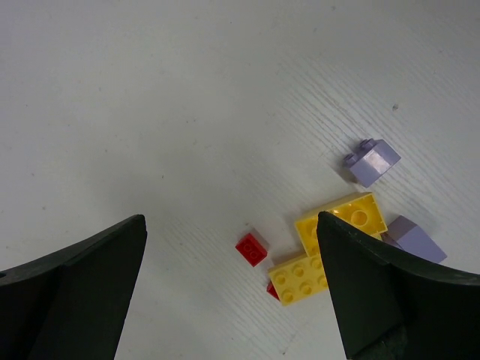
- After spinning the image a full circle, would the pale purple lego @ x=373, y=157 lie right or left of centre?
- Right
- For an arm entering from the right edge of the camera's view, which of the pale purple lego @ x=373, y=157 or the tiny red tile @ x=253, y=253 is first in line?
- The pale purple lego
